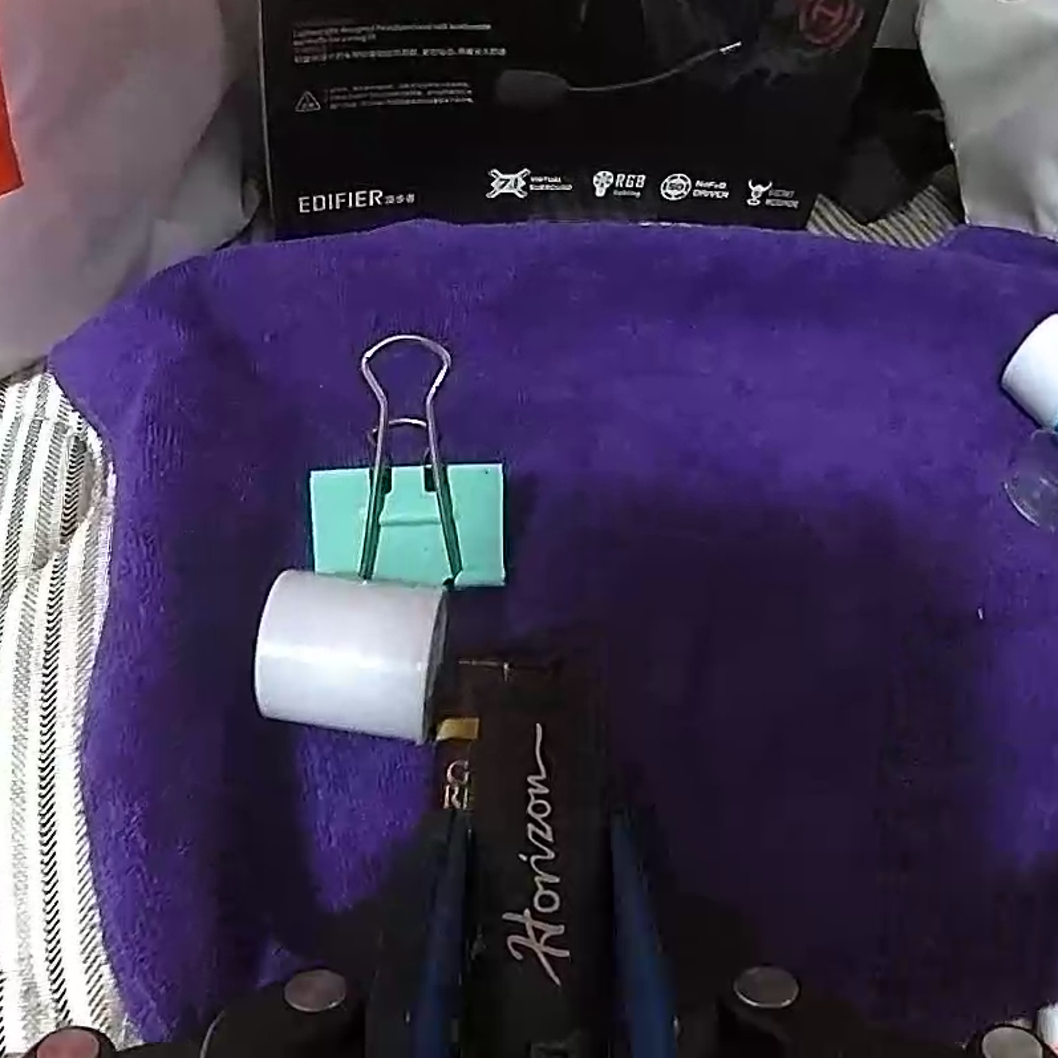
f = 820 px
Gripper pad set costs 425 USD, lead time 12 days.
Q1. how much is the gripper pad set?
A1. The gripper pad set costs 425 USD.

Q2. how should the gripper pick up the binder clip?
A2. Grip the upright wire handle gently

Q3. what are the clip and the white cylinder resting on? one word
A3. Towel

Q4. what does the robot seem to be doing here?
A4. Gripping or placing a dark box

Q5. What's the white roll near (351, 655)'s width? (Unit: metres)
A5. ~0.032 m

